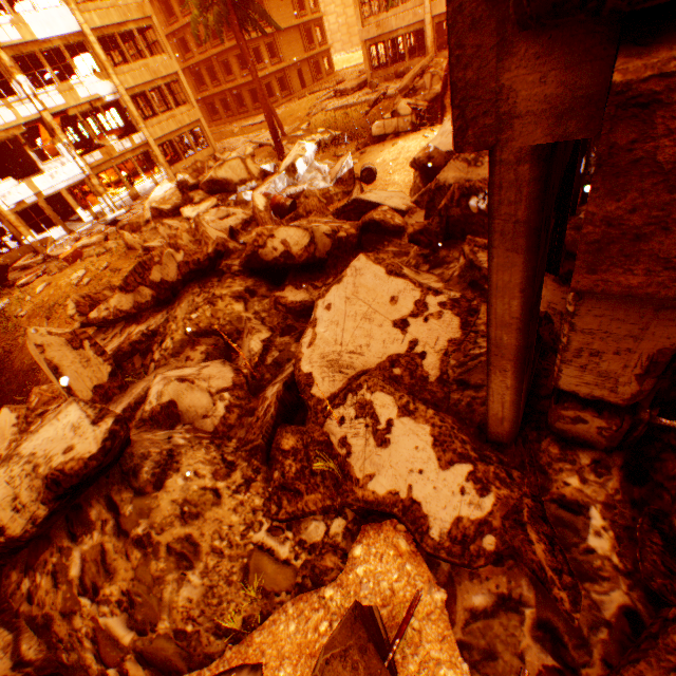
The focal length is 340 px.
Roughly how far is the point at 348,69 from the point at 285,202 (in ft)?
178

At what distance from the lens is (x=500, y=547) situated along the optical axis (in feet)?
6.95

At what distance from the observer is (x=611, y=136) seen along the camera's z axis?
2.63 ft

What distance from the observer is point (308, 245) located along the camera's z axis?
202 inches

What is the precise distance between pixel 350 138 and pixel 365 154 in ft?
18.3

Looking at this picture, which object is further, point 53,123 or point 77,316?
point 53,123

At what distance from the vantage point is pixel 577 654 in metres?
1.69

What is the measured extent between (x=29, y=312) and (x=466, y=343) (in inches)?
571

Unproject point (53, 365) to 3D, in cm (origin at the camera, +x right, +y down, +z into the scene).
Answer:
(-349, 34, 414)

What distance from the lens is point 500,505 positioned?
2186 mm

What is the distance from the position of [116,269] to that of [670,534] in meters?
12.0

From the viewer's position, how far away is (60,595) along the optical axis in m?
2.51

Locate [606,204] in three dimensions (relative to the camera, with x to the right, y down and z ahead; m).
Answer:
(0.73, -0.36, 0.92)

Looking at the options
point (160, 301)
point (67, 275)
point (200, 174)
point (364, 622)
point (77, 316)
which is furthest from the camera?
point (200, 174)

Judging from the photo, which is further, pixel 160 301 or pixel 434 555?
pixel 160 301

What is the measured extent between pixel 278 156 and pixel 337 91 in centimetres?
1251

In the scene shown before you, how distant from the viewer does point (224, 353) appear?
5004 millimetres

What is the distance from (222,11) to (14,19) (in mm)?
11251

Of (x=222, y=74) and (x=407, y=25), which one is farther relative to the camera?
(x=222, y=74)

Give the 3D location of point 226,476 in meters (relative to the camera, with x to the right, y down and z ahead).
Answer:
(-0.95, 1.19, 2.90)

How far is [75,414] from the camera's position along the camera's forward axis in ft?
8.77

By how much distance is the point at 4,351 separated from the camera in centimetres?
1100

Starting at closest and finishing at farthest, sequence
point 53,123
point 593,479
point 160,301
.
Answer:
point 593,479 < point 160,301 < point 53,123
